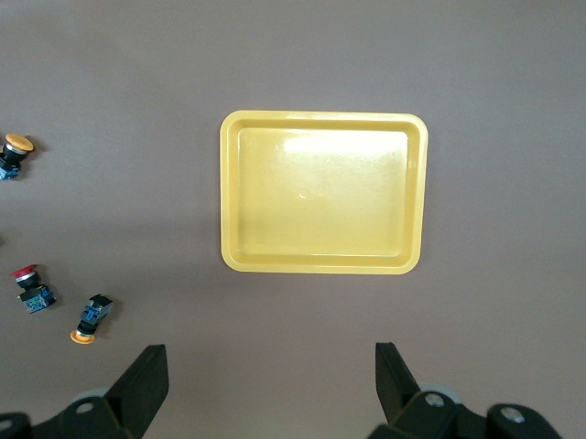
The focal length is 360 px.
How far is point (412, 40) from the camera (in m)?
0.568
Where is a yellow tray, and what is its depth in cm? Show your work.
Pixel: (322, 187)
Opposite edges: (220, 190), (423, 194)
Apparent size = √((423 − 220)² + (194 − 190)²) = 203 px
Physical size ≈ 33.3 cm
Distance from the camera = focal length × physical size / apparent size = 360 × 33.3 / 203 = 59.1 cm
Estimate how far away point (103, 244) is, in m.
0.625
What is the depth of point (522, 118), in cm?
58.1
